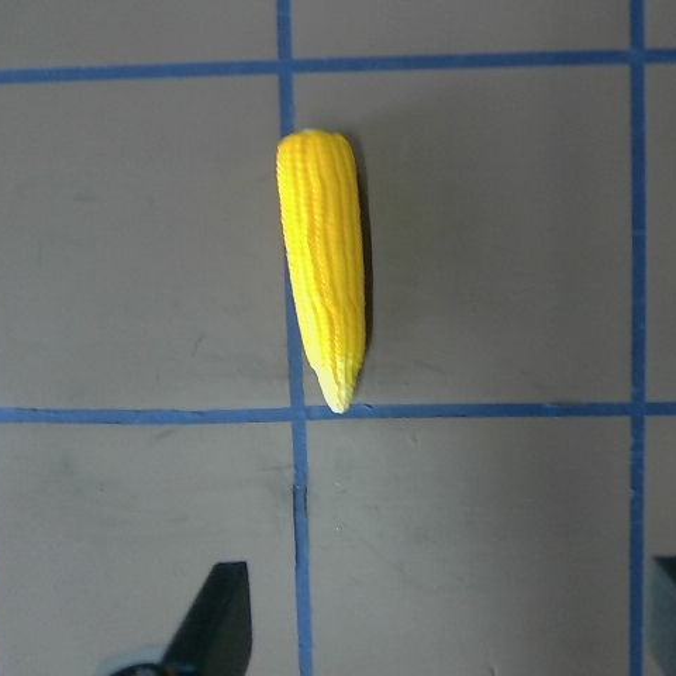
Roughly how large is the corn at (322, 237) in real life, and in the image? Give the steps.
Real size ≈ 18.5 cm
Opposite edges: (311, 129), (341, 411)
Apparent size = √((341 - 311)² + (411 - 129)²) = 284 px
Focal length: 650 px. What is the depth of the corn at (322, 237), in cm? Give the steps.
Distance = focal length · real size / apparent size = 650 · 18.5 / 284 = 42.3 cm
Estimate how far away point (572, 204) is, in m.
0.450
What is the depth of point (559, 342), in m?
0.457
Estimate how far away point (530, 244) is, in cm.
45.3
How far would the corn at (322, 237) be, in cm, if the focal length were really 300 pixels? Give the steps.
Distance = focal length · real size / apparent size = 300 · 18.5 / 284 = 19.5 cm
